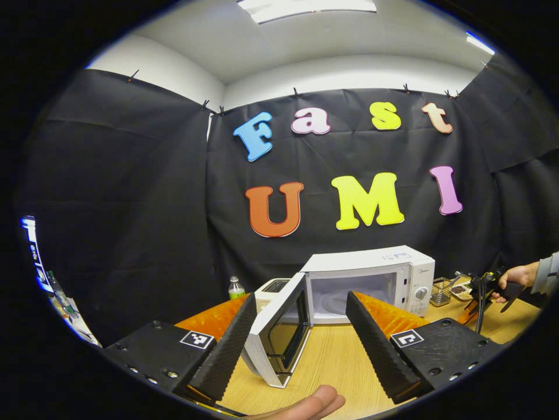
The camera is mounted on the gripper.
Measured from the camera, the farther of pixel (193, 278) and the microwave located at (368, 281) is pixel (193, 278).
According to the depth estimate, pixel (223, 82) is 165.8 centimetres from the camera.
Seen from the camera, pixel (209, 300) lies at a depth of 83.1 centimetres.
